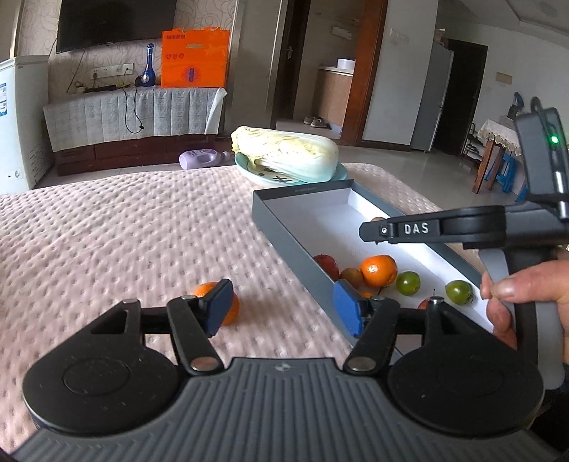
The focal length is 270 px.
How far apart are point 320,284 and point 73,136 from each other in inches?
70.57

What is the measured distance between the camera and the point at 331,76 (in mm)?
2963

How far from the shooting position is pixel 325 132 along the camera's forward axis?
2.965 metres

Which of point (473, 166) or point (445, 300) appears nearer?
point (445, 300)

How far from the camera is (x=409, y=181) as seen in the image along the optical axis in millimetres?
2111

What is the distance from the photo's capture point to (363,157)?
2.417 m

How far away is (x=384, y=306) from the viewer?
0.317 feet

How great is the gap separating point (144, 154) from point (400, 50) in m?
2.582

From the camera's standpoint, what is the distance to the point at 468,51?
2.836 metres

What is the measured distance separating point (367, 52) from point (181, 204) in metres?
2.615

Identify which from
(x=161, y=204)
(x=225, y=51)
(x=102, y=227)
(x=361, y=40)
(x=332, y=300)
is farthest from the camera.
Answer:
(x=361, y=40)

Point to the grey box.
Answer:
(285, 213)

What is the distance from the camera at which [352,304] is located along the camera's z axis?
11.0 cm

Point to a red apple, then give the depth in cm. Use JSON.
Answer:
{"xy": [326, 265], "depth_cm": 24.5}

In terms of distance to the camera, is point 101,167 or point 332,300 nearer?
point 332,300

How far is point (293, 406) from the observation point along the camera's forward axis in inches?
1.76

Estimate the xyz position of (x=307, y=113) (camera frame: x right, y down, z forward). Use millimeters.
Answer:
(332, -1519, 3465)

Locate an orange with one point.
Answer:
(232,311)

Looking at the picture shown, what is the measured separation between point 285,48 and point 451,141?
311.7 cm

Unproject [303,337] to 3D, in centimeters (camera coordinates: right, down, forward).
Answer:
(1.7, 9.7, 21.1)
